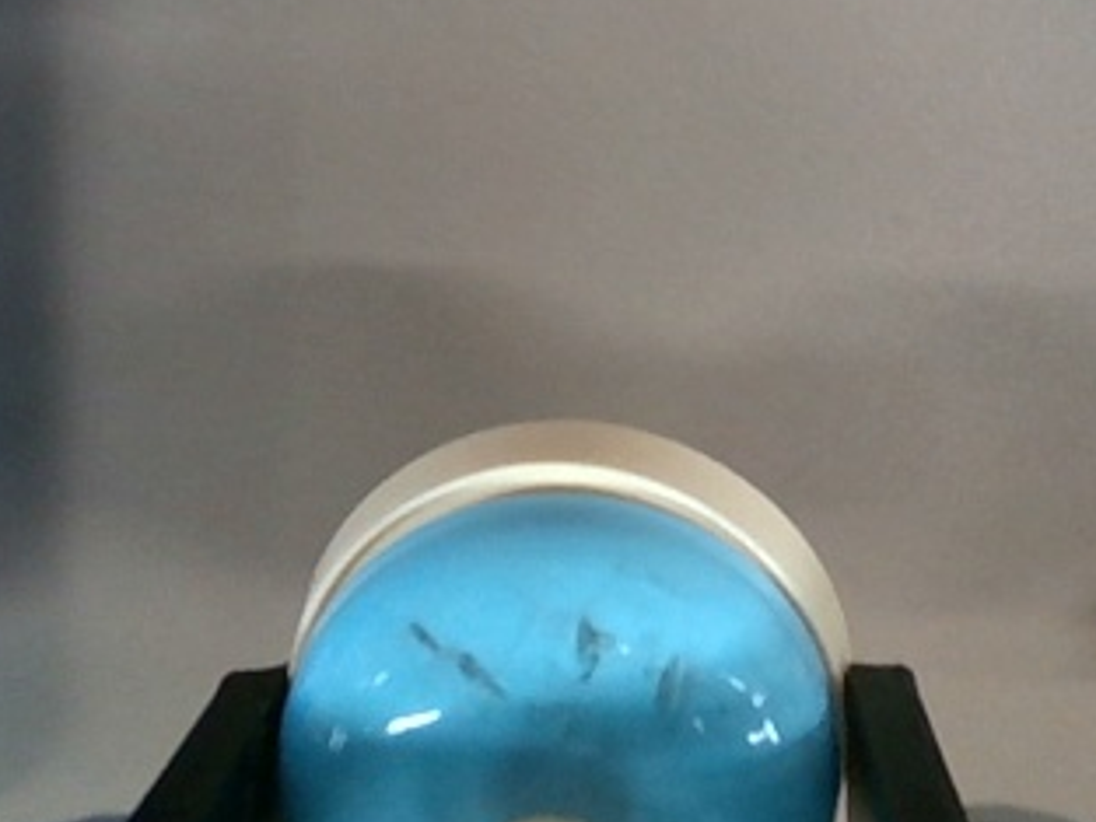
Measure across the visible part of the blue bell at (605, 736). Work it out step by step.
Actual size ~ 5.6 cm
Opposite edges: (285, 720), (841, 749)
Size in pixels = sqrt((841 - 285)**2 + (749 - 720)**2) = 557 px
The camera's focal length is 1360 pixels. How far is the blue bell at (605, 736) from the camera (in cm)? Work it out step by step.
Distance = focal length * actual size / size in pixels = 1360 * 5.6 / 557 = 13.7 cm
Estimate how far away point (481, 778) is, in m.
0.124
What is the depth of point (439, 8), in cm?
21.4
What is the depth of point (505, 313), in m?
0.231
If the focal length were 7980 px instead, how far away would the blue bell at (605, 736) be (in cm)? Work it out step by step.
Distance = focal length * actual size / size in pixels = 7980 * 5.6 / 557 = 80.2 cm
